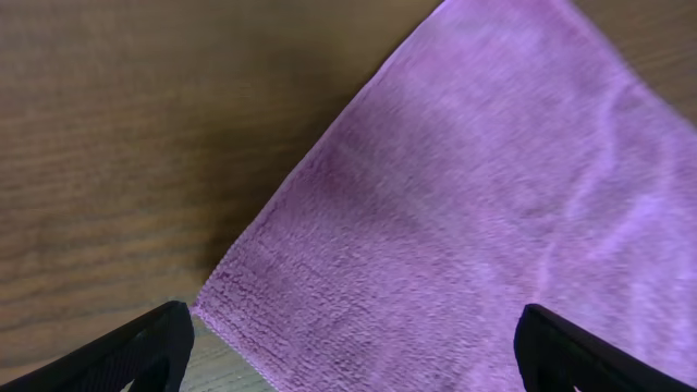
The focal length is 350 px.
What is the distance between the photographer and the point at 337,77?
0.215m

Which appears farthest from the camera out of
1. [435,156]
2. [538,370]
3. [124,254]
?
[435,156]

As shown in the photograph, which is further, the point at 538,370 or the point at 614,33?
the point at 614,33

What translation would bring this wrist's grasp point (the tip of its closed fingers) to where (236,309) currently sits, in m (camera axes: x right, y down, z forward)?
(-0.053, 0.020, 0.072)

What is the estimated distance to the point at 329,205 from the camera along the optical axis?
200 mm

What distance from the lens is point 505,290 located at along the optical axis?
21.4cm

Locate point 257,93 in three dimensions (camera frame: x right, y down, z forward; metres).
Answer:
(-0.054, -0.060, 0.203)

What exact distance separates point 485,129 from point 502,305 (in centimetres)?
11.1

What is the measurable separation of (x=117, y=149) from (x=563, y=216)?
26.9cm

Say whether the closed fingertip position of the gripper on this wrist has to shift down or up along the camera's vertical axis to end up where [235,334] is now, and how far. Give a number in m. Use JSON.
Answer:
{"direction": "down", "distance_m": 0.032}

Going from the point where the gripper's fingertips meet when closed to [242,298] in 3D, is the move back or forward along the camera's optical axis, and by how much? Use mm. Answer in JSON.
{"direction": "forward", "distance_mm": 73}

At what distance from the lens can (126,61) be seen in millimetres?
191

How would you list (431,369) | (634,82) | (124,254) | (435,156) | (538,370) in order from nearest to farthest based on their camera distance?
(538,370), (124,254), (431,369), (435,156), (634,82)

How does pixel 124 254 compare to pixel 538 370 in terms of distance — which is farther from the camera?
pixel 124 254

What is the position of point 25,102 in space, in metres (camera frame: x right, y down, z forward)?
(-0.165, -0.048, 0.177)

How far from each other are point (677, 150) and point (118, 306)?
1.250 feet

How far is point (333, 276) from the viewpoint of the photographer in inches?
7.66

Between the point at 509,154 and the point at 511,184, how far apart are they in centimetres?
2.0

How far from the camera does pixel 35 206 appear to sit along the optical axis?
17.0 cm

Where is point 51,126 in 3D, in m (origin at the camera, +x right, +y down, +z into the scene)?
(-0.152, -0.036, 0.178)

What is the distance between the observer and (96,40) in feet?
0.621

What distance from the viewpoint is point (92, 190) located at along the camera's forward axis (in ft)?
0.580

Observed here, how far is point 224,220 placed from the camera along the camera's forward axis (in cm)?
18.8

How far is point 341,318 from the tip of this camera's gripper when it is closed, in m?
0.101

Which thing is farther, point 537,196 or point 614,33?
point 614,33

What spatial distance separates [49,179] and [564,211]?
298 millimetres

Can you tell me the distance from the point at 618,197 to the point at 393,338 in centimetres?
18.7
